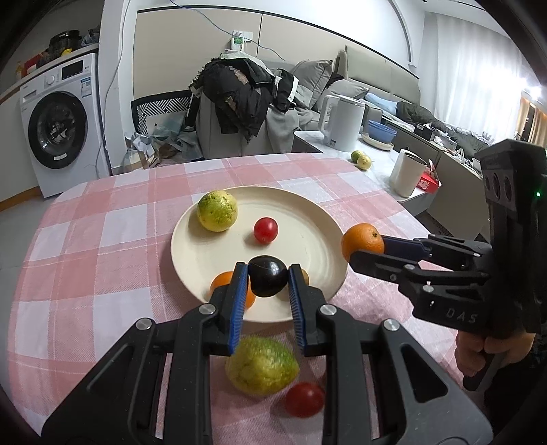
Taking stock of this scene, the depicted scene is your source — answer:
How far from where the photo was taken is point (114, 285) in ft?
0.581

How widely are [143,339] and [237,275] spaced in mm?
62

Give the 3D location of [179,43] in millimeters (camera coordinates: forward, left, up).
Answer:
(1117, 685, 1313)

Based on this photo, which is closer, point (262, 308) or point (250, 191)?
point (262, 308)

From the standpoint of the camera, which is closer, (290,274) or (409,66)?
(290,274)

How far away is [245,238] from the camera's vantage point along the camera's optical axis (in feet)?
0.839

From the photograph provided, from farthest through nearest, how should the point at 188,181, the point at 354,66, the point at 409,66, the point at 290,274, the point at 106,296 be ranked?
the point at 409,66, the point at 354,66, the point at 188,181, the point at 106,296, the point at 290,274

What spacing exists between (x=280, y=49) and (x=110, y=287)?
2.027 meters

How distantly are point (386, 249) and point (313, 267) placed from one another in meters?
0.089

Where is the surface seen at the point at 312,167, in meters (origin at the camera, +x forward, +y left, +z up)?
(0.438, -0.095, 0.100)

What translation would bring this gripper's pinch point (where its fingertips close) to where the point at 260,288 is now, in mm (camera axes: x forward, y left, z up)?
(-11, 4, -10)

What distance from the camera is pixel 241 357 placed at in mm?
117

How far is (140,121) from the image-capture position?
52.29 inches

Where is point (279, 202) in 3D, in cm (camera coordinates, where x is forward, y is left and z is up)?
(30.2, -1.7, 1.6)

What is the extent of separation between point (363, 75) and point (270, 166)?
2199 mm

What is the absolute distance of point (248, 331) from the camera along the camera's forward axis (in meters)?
0.170

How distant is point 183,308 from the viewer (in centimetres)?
17.8

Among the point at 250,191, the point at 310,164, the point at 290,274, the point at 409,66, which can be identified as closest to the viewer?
the point at 290,274

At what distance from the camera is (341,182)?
1.320 ft

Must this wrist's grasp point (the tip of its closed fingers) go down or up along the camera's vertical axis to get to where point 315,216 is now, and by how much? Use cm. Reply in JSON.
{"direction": "up", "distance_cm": 3.1}

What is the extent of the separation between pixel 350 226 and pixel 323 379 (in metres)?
0.220

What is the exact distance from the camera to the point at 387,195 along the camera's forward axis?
393 mm

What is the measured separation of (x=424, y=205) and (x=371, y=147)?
391 millimetres

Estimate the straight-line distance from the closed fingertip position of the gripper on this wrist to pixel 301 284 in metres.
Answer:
0.033

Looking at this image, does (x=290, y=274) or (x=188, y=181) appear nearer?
(x=290, y=274)

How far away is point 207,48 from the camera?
4.049 feet

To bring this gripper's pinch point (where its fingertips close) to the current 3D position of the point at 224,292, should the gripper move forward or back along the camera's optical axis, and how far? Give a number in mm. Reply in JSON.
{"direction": "back", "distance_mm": 31}
